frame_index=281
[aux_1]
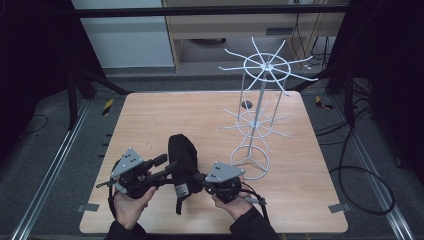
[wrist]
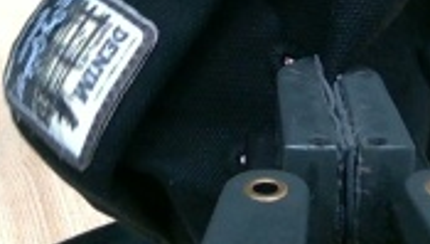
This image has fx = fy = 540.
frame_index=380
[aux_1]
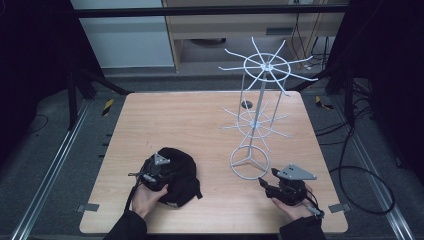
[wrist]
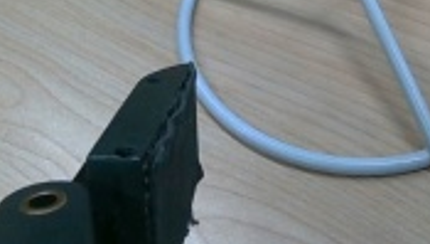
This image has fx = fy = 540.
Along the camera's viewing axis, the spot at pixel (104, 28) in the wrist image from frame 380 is 0.219 m out.
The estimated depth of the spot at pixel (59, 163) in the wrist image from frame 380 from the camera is 0.187 m.
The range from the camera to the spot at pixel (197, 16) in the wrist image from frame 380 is 0.217 m.
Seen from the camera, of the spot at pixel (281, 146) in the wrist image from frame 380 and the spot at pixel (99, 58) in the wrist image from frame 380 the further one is the spot at pixel (99, 58) in the wrist image from frame 380.
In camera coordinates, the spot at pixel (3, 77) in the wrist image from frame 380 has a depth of 0.211 m.
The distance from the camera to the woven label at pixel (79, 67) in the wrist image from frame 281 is 0.097 m.
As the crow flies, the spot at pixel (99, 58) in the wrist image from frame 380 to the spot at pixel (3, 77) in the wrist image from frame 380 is 0.036 m.
